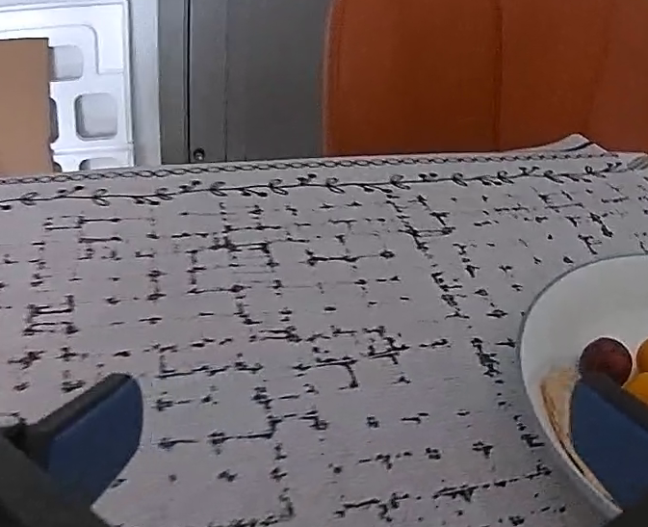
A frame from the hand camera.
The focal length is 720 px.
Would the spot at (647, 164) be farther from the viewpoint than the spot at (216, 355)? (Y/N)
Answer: Y.
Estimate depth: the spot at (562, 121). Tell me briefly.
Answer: Maybe 804 mm.
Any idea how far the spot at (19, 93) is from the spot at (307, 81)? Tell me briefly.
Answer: Best guess: 697 mm.
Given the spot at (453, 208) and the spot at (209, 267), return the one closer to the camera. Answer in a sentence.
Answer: The nearer one is the spot at (209, 267).
